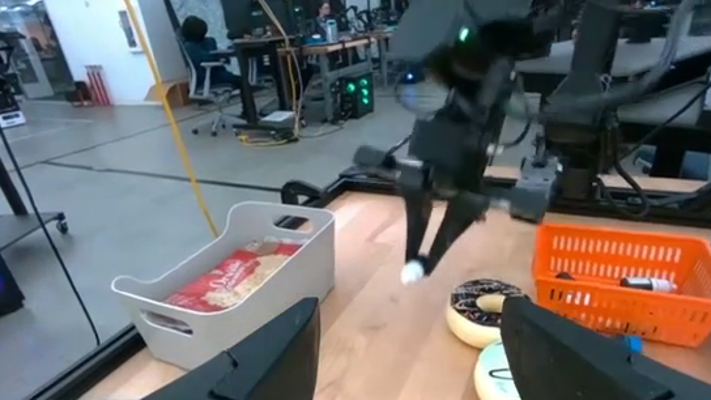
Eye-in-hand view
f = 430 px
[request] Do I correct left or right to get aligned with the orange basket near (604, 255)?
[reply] Right.
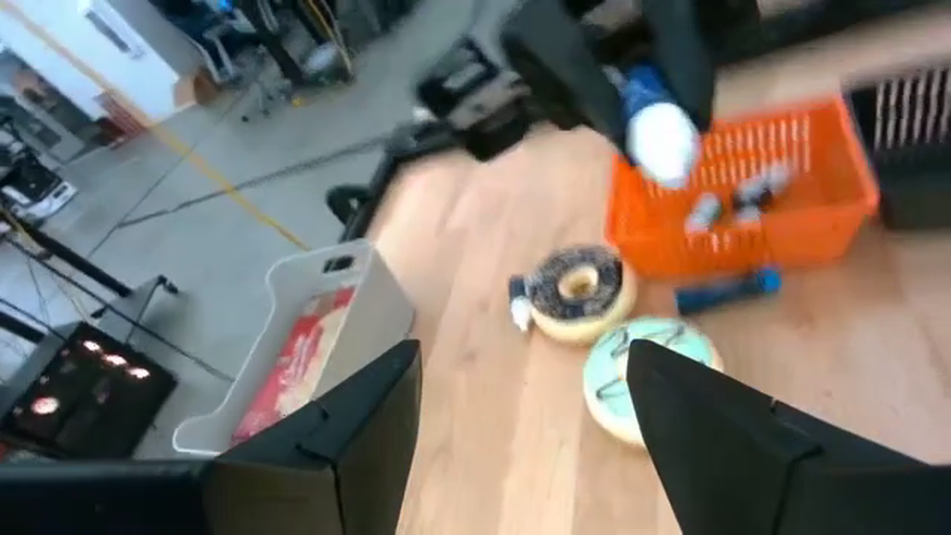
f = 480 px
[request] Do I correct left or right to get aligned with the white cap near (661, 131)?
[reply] Right.
